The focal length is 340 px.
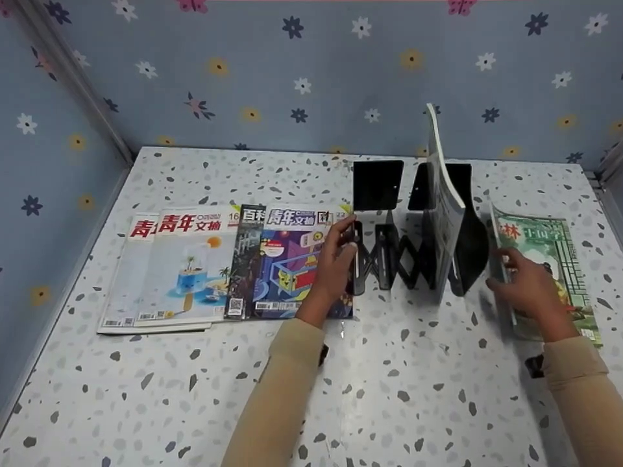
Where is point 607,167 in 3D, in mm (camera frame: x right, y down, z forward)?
(744, -167, 785)

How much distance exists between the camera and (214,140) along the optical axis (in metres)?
0.864

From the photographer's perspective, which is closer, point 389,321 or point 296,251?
point 389,321

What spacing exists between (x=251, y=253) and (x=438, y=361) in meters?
0.406

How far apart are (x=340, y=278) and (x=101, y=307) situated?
44.9cm

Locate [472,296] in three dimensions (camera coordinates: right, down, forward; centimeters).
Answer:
(31.0, 12.1, 62.8)

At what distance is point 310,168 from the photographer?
830 millimetres

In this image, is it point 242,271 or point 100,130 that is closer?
point 242,271

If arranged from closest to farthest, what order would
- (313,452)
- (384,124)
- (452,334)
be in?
(313,452), (452,334), (384,124)

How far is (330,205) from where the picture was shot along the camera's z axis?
76.2 cm

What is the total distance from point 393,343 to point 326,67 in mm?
550

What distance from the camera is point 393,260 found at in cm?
67.7

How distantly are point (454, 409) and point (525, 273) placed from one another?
0.251m

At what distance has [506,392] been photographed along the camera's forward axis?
53.1 centimetres

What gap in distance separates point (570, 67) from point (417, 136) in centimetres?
32.1

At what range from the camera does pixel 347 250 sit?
0.516 meters

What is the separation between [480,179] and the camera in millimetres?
786

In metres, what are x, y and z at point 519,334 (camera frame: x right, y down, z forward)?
(0.364, 0.177, 0.561)

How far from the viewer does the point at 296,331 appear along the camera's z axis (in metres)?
0.491

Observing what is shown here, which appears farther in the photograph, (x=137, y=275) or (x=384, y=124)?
(x=384, y=124)

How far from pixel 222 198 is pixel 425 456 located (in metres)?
0.629

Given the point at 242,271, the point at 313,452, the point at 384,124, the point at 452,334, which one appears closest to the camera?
the point at 313,452

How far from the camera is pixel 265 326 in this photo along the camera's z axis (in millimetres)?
624
